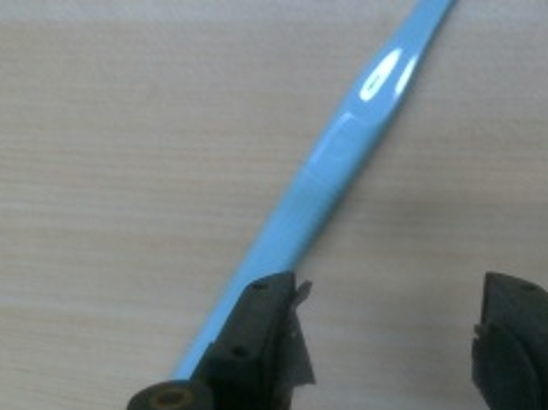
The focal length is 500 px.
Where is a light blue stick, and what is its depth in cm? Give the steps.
Position in the image: (364, 116)
Edge pixels: (297, 178), (336, 203)
Span in the image = sqrt((336 - 297)^2 + (203 - 178)^2) = 46 px
Actual span ≈ 1.2 cm
Distance from the camera = focal length * actual span / span in the image = 500 * 1.2 / 46 = 13.0 cm
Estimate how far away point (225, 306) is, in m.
0.14
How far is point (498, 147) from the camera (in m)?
0.12
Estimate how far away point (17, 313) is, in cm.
15.6
